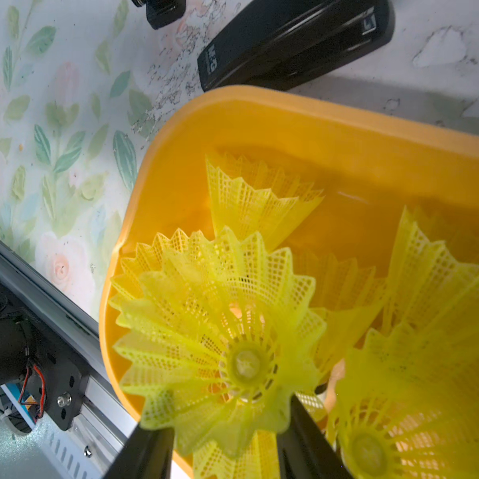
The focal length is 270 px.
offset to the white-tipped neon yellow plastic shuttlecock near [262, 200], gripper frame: 22 millimetres to the right; 48 millimetres up; 62 millimetres forward.
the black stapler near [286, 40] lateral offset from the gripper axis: 34 millimetres to the right.
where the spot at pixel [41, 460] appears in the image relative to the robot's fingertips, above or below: Below.
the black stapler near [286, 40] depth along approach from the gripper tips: 98 millimetres.
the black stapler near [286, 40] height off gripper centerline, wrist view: 113 millimetres up.
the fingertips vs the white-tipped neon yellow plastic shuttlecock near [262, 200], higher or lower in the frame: Lower.
